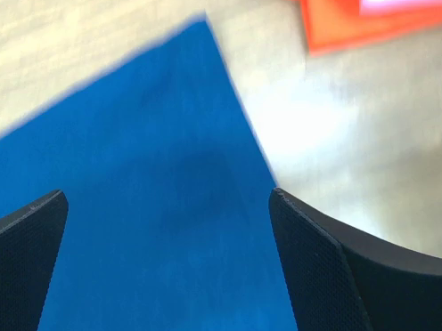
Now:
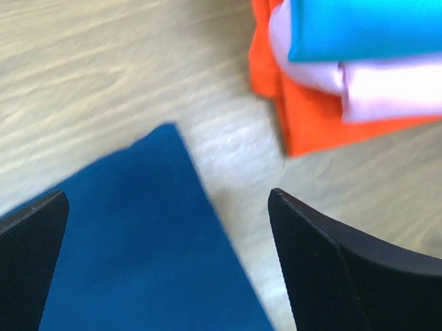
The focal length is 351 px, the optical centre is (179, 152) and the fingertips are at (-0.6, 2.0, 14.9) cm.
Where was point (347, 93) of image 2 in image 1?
out of view
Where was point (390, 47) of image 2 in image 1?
out of view
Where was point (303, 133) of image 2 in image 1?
[322, 26]
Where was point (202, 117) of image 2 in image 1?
[232, 13]
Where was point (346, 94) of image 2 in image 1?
out of view
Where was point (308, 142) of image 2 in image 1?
[328, 37]
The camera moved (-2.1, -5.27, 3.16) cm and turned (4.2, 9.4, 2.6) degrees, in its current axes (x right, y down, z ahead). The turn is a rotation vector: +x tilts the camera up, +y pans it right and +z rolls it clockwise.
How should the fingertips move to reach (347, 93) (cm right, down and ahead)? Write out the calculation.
In image 1: out of view, so can't triangulate
Depth ≈ 16.2 cm
Right of the camera = (x - centre x) · depth / focal length = (347 - 179) · 16.2 / 351 = 7.8 cm
Down from the camera = (y - centre y) · depth / focal length = (93 - 152) · 16.2 / 351 = -2.7 cm
Offset = (right, down, depth) - fingertips = (7.8, -2.7, 16.2) - (-0.6, 2.0, 14.9) = (8.4, -4.7, 1.3) cm
Between the fingers? no
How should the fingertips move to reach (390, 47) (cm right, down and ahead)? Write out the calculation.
In image 1: out of view, so can't triangulate
Depth ≈ 14.1 cm
Right of the camera = (x - centre x) · depth / focal length = (390 - 179) · 14.1 / 351 = 8.5 cm
Down from the camera = (y - centre y) · depth / focal length = (47 - 152) · 14.1 / 351 = -4.2 cm
Offset = (right, down, depth) - fingertips = (8.5, -4.2, 14.1) - (-0.6, 2.0, 14.9) = (9.1, -6.2, -0.8) cm
Between the fingers? no
